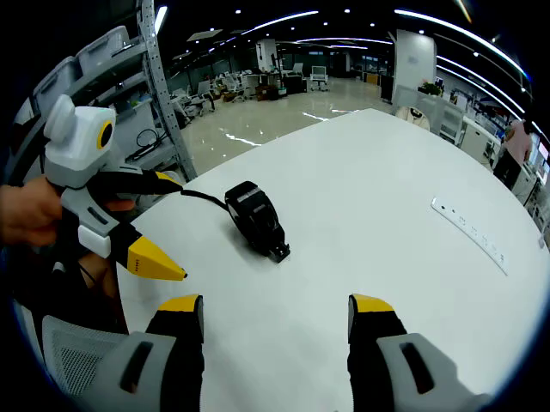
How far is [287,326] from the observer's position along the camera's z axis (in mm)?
185

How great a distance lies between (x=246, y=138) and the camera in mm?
2432

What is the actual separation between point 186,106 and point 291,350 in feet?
15.771

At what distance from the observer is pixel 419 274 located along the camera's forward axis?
7.87 inches

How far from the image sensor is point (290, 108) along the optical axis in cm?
324.0

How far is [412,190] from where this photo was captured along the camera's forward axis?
320mm

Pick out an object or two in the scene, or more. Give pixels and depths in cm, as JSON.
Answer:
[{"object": "tape measure", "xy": [256, 219], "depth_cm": 22.2}]

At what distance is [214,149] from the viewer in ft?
7.606

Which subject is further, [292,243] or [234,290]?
[292,243]

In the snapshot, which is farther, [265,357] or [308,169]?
[308,169]

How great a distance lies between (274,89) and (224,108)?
1314 millimetres

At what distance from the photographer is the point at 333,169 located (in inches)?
15.13

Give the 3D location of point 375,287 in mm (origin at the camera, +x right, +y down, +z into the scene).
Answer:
(128, 101, 203)

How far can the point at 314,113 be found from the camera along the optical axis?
2.930 m

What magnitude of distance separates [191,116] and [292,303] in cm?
466.1

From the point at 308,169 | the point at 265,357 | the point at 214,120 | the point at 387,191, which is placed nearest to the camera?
the point at 265,357

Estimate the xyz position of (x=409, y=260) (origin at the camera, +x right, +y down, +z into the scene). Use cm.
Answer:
(19.9, 7.4, 21.9)

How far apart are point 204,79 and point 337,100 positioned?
395.7cm
